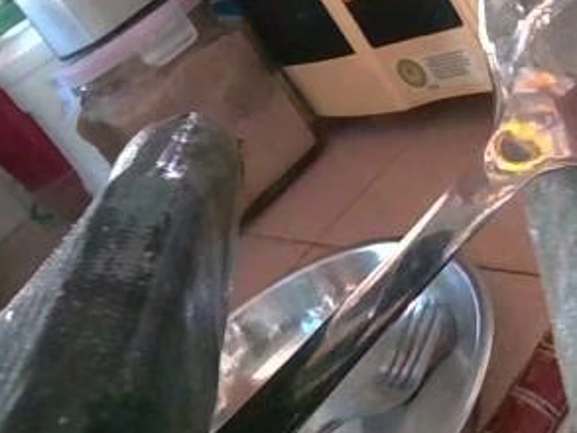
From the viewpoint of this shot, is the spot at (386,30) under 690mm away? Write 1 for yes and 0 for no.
1

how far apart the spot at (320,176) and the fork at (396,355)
223mm

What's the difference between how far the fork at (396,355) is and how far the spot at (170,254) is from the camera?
237mm

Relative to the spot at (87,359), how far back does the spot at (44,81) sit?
525mm

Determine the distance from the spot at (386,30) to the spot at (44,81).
289mm

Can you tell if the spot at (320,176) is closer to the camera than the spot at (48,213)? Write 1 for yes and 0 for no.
1

